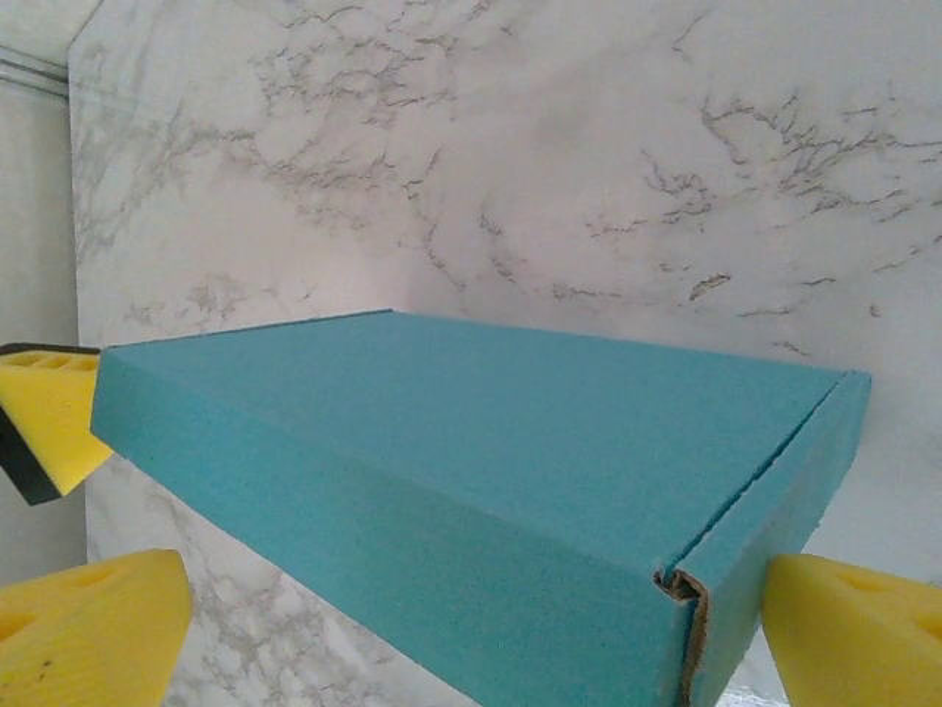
**Question:** How much left-right adjustment before the fingers are lined up with the paper box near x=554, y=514 in mm? Format: JSON Positive means right.
**Answer:** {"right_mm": 11}

**Question:** To aim straight at the paper box, how far up or down in the gripper frame should the gripper travel in mm? Format: JSON Positive means up.
**Answer:** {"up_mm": 16}

